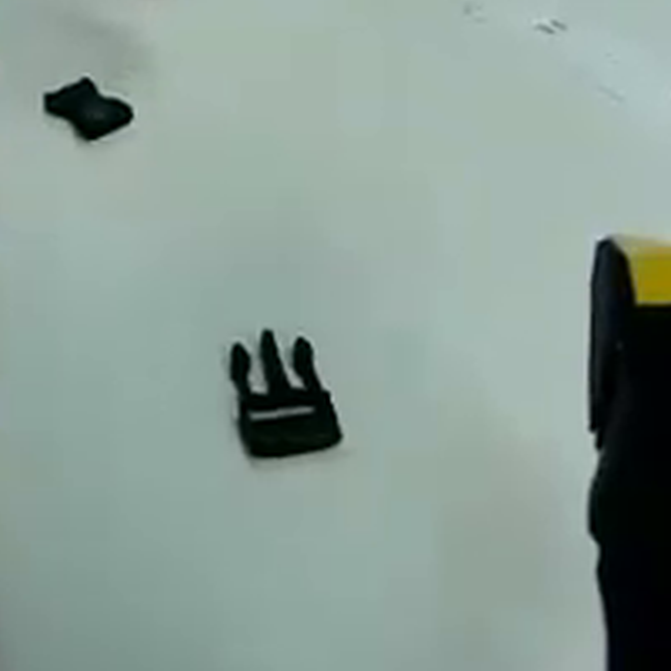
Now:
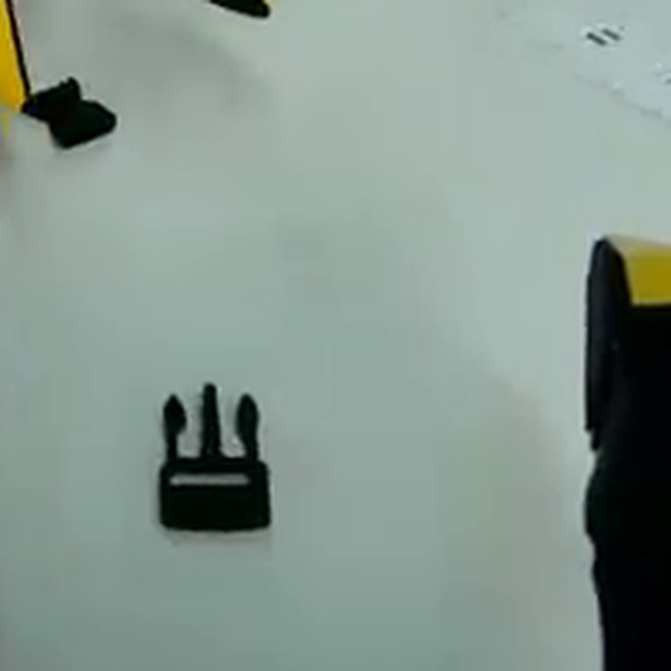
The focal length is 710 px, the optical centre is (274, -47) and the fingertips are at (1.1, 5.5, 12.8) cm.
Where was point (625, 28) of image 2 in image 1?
[569, 19]
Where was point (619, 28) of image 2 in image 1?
[563, 19]
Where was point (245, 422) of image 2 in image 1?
[301, 360]
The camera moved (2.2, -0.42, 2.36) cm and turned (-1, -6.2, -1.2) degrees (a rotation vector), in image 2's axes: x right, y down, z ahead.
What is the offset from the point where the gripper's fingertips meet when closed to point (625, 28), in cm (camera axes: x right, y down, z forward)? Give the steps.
Same point in image 1: (569, 19)
Lens distortion: too large to triangulate
Depth ≈ 32.1 cm
Right of the camera ≈ 17.5 cm
Down from the camera ≈ 3.7 cm
Offset = (right, down, depth) - fingertips = (17.5, 3.7, 32.1) - (1.1, 5.5, 12.8) = (16.4, -1.8, 19.3) cm
Is that point where the fingertips would close? no
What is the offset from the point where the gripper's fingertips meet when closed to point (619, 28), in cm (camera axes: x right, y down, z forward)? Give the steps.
Same point in image 1: (563, 19)
Lens distortion: too large to triangulate
Depth ≈ 32.0 cm
Right of the camera ≈ 17.0 cm
Down from the camera ≈ 3.7 cm
Offset = (right, down, depth) - fingertips = (17.0, 3.7, 32.0) - (1.1, 5.5, 12.8) = (15.9, -1.8, 19.2) cm
Is that point where the fingertips would close? no
